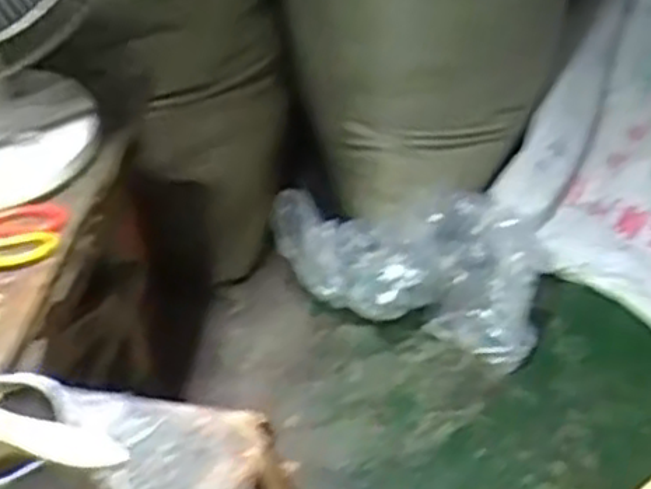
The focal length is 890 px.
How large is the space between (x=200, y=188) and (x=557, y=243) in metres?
0.645

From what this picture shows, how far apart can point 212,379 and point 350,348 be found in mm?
230

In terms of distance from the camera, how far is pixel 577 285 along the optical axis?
1521 millimetres

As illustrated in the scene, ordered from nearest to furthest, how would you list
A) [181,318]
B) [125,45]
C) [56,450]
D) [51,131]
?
[56,450], [51,131], [125,45], [181,318]

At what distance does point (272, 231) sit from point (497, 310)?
1.293 feet

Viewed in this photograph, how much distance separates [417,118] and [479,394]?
0.554 m

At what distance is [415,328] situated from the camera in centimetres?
146.7

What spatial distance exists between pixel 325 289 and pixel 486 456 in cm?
36.9

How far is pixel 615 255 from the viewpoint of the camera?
1.539 metres

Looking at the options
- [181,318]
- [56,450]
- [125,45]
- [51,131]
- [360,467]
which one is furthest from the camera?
[181,318]

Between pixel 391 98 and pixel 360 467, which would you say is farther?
pixel 391 98

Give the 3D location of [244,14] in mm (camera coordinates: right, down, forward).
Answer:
(-125, -361, 1429)

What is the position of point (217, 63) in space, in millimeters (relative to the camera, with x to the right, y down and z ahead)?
(-171, -290, 1467)

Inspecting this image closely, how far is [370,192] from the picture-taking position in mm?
1715

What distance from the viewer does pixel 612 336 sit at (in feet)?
4.672

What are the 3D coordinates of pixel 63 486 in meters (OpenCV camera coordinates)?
(-0.153, 0.143, 0.541)

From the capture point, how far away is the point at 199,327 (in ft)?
5.194

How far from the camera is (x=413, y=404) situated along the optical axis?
4.460 feet

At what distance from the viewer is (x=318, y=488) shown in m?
1.235

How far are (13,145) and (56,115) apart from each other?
5.8cm

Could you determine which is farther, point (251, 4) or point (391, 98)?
point (391, 98)

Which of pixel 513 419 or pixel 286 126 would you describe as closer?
pixel 513 419

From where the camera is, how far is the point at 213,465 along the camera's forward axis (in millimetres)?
612
